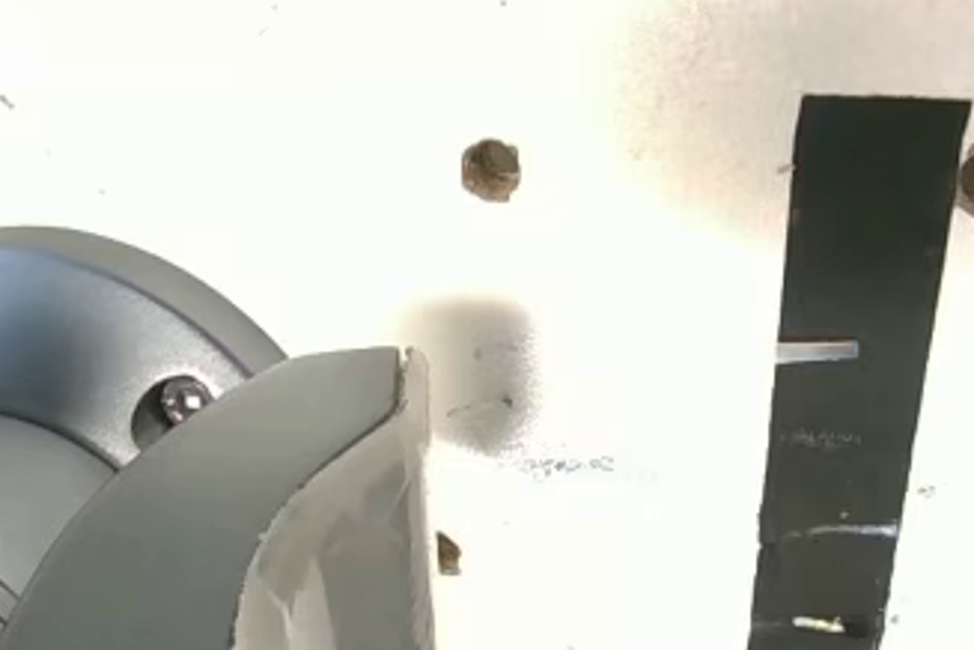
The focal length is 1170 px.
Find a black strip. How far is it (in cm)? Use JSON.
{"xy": [877, 159], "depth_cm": 15.1}
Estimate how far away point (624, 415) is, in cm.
18.0
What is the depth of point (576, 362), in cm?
17.8
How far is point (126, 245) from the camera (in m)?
0.19
